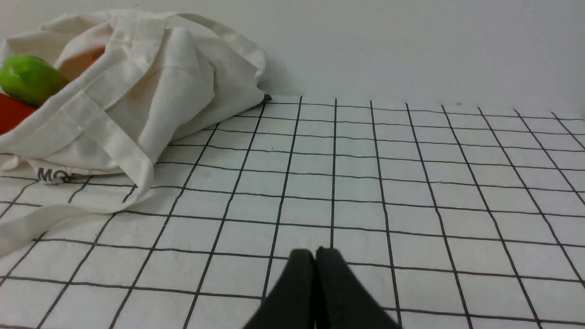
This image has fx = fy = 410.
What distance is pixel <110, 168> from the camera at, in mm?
Roughly 392 mm.
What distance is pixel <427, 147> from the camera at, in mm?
Roughly 488 mm.
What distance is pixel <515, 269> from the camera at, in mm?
Roughly 336 mm.
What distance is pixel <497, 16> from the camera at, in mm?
Roughly 516 mm.
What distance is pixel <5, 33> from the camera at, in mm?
Roughly 571 mm.
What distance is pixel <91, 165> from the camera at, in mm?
Roughly 387 mm.
